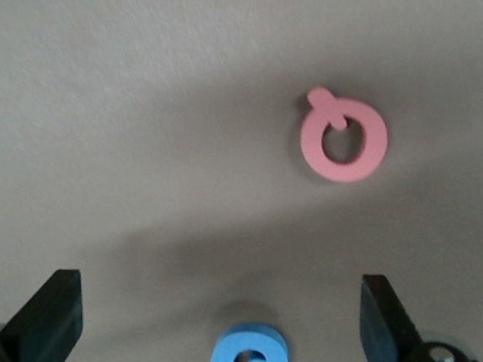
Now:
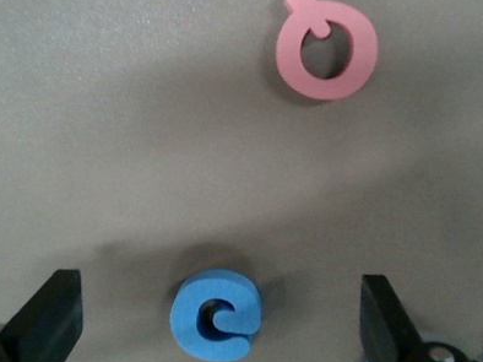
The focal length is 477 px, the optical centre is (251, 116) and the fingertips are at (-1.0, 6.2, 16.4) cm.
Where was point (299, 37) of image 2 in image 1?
[320, 130]
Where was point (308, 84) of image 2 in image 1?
[327, 167]
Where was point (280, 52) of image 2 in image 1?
[303, 141]
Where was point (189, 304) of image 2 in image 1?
[226, 354]
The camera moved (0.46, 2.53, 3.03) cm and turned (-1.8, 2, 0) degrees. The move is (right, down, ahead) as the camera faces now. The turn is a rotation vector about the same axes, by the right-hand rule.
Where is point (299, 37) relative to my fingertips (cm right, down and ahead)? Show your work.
Same point in image 1: (320, 130)
Lens distortion: small
Corrected for the turn = (320, 130) rotated by (1.8, -2, 0) degrees = (303, 115)
Disparity in y = 115 - 37 = 78 px
Pixels from centre = 115 - 116 = -1 px
Depth = (focal length * move down - pixels from centre * move ahead) / disparity = (477 * 2.53 - (-1) * 3.03) / 78 = (1206.81 - (-3.03)) / 78 = 1209.84 / 78 = 15.5 cm
Right of the camera = (x - centre x) * depth / focal length = (299 - 251) * 15.5 / 477 = 1.6 cm
Down from the camera = (y - centre y) * depth / focal length = (37 - 116) * 15.5 / 477 = -2.6 cm
From the fingertips = (right, down, depth) - fingertips = (1.6, -2.6, 15.5) - (-1.0, 6.2, 16.4) = (2.6, -8.8, -0.9) cm
Would closing now pinch that exact spot? no
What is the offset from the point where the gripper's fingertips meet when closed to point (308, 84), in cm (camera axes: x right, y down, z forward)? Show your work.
Same point in image 1: (327, 167)
Lens distortion: small
Corrected for the turn = (327, 167) rotated by (1.8, -2, 0) degrees = (310, 152)
Disparity in y = 152 - 84 = 68 px
Pixels from centre = 152 - 116 = 36 px
Depth = (focal length * move down - pixels from centre * move ahead) / disparity = (477 * 2.53 - 36 * 3.03) / 68 = (1206.81 - 109.08) / 68 = 1097.73 / 68 = 16.1 cm
Right of the camera = (x - centre x) * depth / focal length = (308 - 251) * 16.1 / 477 = 1.9 cm
Down from the camera = (y - centre y) * depth / focal length = (84 - 116) * 16.1 / 477 = -1.1 cm
From the fingertips = (right, down, depth) - fingertips = (1.9, -1.1, 16.1) - (-1.0, 6.2, 16.4) = (2.9, -7.3, -0.3) cm
Would closing now pinch that exact spot? no
